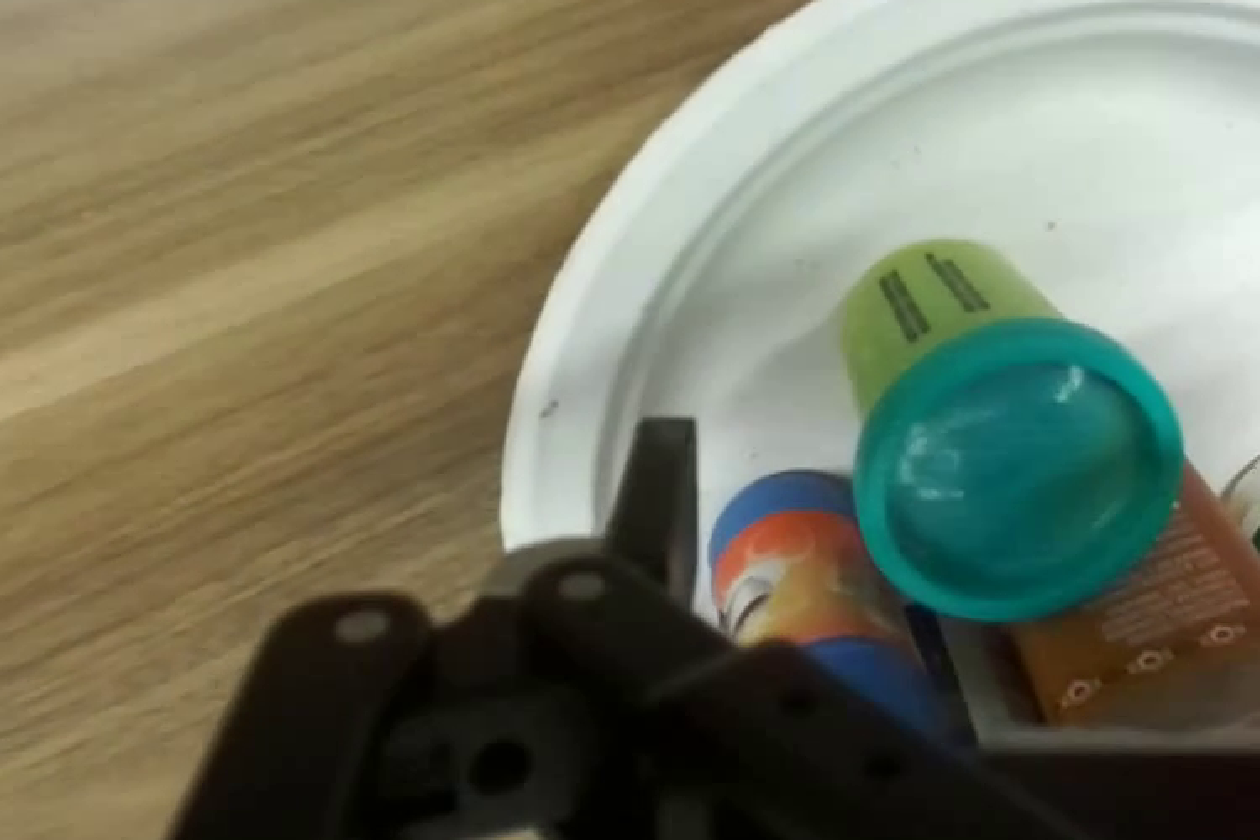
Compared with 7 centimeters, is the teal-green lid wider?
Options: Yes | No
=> No
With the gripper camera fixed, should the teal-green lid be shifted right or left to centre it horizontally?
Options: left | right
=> left
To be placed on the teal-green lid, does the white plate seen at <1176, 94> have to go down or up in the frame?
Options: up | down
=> down
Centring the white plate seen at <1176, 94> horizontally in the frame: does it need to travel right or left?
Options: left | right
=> left
